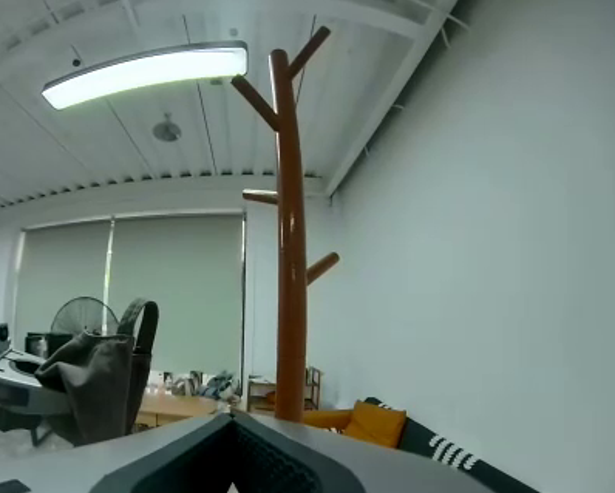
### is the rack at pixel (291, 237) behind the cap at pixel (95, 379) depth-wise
Yes.

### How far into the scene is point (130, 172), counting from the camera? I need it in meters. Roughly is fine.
2.11 meters.

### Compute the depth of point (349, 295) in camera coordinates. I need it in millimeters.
2339 millimeters.

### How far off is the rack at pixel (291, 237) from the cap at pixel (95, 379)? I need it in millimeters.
247 millimeters.

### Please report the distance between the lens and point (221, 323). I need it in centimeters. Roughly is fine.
231 centimeters.

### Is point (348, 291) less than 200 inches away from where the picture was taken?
Yes.

